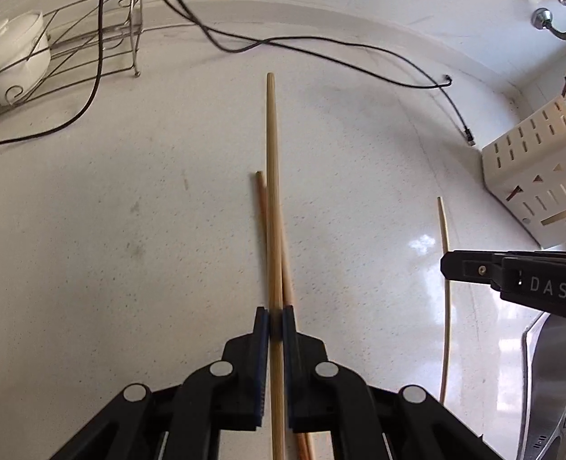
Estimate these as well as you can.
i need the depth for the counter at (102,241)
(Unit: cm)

It's roughly 16.9 cm from the lens.

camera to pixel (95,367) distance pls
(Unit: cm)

Approximately 14.0 cm.

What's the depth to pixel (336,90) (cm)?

Somewhere near 27.2 cm.

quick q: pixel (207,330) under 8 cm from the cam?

no

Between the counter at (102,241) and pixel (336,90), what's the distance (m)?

roughly 0.267 m

